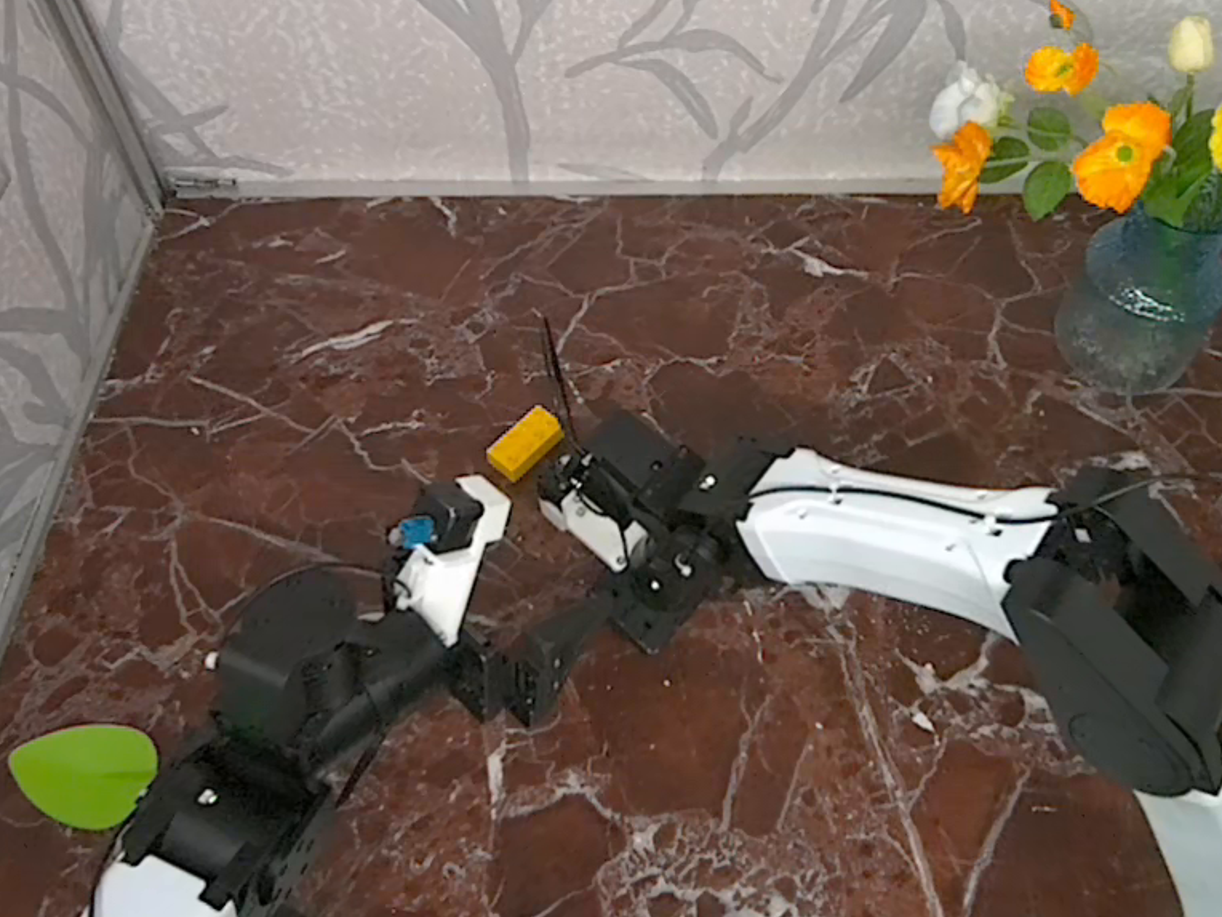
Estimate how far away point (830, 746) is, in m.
0.87
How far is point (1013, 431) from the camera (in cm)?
104.7
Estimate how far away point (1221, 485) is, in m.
1.02
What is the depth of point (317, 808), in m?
0.60
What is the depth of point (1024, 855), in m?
0.82
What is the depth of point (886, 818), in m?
0.84
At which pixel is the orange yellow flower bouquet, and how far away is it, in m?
(1186, 159), 0.882 m
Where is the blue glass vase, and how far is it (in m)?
(1149, 300), 0.993 m
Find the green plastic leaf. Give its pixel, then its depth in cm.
(85, 776), 84.7 cm
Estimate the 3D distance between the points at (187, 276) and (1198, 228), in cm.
93.2
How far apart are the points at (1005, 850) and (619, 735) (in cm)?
28.4
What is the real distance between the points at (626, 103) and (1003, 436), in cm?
48.8
